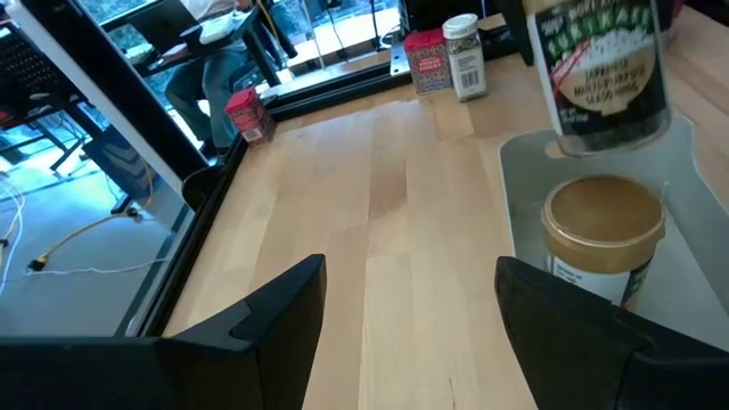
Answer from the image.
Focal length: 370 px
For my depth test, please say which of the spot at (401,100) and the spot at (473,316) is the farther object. The spot at (401,100) is the farther one.
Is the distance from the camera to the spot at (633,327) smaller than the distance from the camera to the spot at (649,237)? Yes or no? Yes.
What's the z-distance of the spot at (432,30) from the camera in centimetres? Maybe 55.9 cm.
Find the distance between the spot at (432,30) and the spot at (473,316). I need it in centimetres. roughly 44.2 cm
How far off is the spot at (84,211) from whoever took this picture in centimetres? 278.0 cm or so.
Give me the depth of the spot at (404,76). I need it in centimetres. Roughly 62.2 cm.
